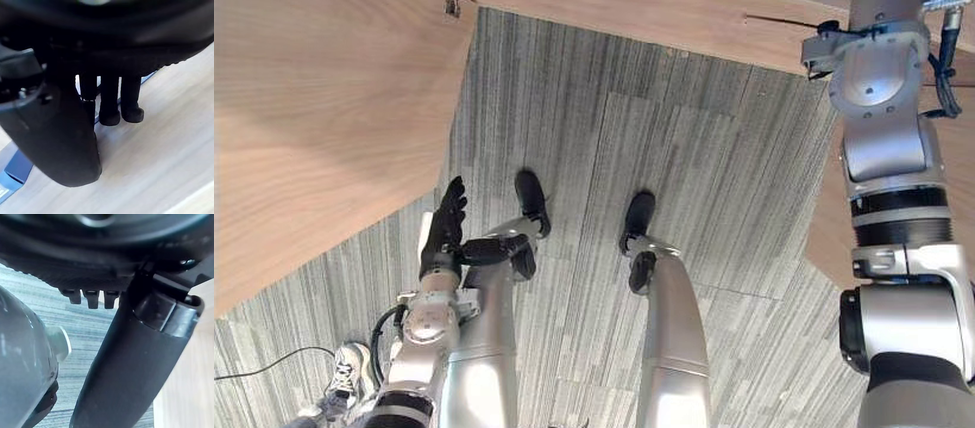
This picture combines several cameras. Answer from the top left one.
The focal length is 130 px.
the surface at 159,184 depth value (metres): 0.076
the surface at 161,187 distance from the folder @ 2,188 (metres): 0.226
camera depth of the surface at 189,52 (metres): 0.055
the surface at 100,142 z-depth (metres): 0.145
more distant of the folder @ 2,188 / the surface at 148,136: folder @ 2,188
farther object (the surface at 169,108 | the surface at 161,187): surface at 169,108
